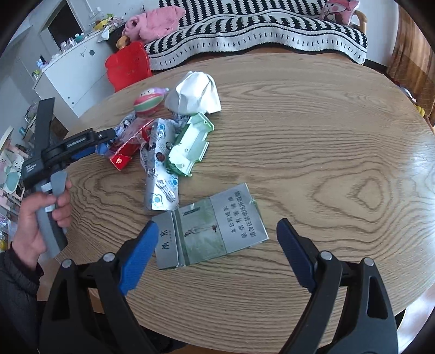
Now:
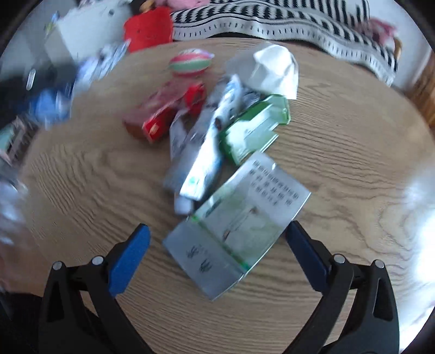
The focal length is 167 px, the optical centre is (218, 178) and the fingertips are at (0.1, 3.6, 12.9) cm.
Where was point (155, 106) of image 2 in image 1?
[120, 144]
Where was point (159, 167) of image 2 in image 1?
[137, 185]
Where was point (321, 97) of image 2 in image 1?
[254, 98]
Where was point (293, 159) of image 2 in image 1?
[215, 160]
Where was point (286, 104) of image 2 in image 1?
[205, 118]
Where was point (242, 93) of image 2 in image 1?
[175, 122]
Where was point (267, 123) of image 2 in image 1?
[200, 136]
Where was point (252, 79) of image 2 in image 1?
[180, 107]
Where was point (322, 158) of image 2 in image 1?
[243, 152]
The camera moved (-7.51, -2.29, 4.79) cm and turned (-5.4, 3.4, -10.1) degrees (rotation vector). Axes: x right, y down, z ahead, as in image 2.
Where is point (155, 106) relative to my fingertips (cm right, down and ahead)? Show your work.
In image 1: (120, 144)
Lens distortion: too large to triangulate
Depth by eye ≈ 14.2 cm
Right of the camera ≈ -6.1 cm
Down from the camera ≈ -6.9 cm
Offset = (right, down, depth) − fingertips = (-6.1, -6.9, 14.2) − (0.1, 3.6, 12.9) = (-6.2, -10.5, 1.3) cm
Between the fingers? no
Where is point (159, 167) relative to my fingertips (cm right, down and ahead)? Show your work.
In image 1: (137, 185)
Lens distortion: too large to triangulate
Depth by eye ≈ 14.8 cm
Right of the camera ≈ -5.5 cm
Down from the camera ≈ -1.0 cm
Offset = (right, down, depth) − fingertips = (-5.5, -1.0, 14.8) − (0.1, 3.6, 12.9) = (-5.6, -4.6, 1.9) cm
Between the fingers? no
